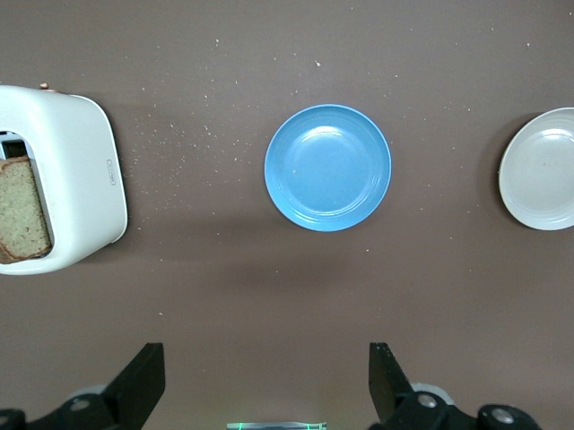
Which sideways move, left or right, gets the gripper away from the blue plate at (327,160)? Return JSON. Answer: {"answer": "left"}
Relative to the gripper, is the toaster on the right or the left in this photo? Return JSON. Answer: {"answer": "left"}
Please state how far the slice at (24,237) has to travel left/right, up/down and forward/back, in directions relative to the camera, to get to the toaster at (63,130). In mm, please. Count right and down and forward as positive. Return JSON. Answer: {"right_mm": 20, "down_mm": -127, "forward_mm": 34}
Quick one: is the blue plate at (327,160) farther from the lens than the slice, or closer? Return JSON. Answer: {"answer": "farther"}
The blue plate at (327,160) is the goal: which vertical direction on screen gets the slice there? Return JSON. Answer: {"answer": "up"}
